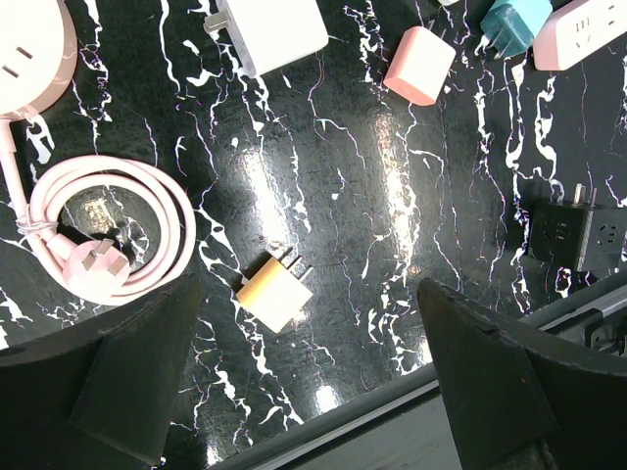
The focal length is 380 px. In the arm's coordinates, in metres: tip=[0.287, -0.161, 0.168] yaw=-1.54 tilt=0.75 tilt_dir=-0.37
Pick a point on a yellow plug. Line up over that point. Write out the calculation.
Yellow plug: at (275, 294)
Spot straight below the gripper: (241, 226)
Offset right in the picture ~ 0.021 m
Offset up in the picture ~ -0.048 m
Picture right, in the arm's axes = (cos(yaw), sin(yaw)) = (cos(-1.54), sin(-1.54)) = (0.031, -1.000)
Picture up, in the arm's axes = (-sin(yaw), cos(yaw)) = (1.000, 0.031)
Move = offset right * picture right + offset up * picture up = 0.021 * (0.031, -1.000) + (-0.048) * (1.000, 0.031) = (-0.047, -0.022) m
New position = tip + move = (0.287, -0.161) + (-0.047, -0.022) = (0.240, -0.183) m
Length of the move = sqrt((-0.047)**2 + (-0.022)**2) = 0.052 m
Lined up already (within 0.02 m)? 0.052 >= 0.02, so no
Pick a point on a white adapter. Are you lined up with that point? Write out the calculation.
White adapter: at (272, 33)
Spot straight below the gripper: (241, 226)
Offset right in the picture ~ 0.016 m
Offset up in the picture ~ 0.130 m
Picture right, in the arm's axes = (cos(yaw), sin(yaw)) = (cos(-1.54), sin(-1.54)) = (0.031, -1.000)
Picture up, in the arm's axes = (-sin(yaw), cos(yaw)) = (1.000, 0.031)
Move = offset right * picture right + offset up * picture up = 0.016 * (0.031, -1.000) + 0.130 * (1.000, 0.031) = (0.130, -0.012) m
New position = tip + move = (0.287, -0.161) + (0.130, -0.012) = (0.417, -0.173) m
Length of the move = sqrt(0.130**2 + (-0.012)**2) = 0.131 m
Lined up (within 0.02 m)? 0.131 >= 0.02, so no
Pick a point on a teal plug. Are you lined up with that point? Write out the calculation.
Teal plug: at (512, 23)
Spot straight below the gripper: (241, 226)
Offset right in the picture ~ 0.216 m
Offset up in the picture ~ 0.163 m
Picture right, in the arm's axes = (cos(yaw), sin(yaw)) = (cos(-1.54), sin(-1.54)) = (0.031, -1.000)
Picture up, in the arm's axes = (-sin(yaw), cos(yaw)) = (1.000, 0.031)
Move = offset right * picture right + offset up * picture up = 0.216 * (0.031, -1.000) + 0.163 * (1.000, 0.031) = (0.170, -0.211) m
New position = tip + move = (0.287, -0.161) + (0.170, -0.211) = (0.457, -0.372) m
Length of the move = sqrt(0.170**2 + (-0.211)**2) = 0.271 m
Lined up (within 0.02 m)? 0.271 >= 0.02, so no
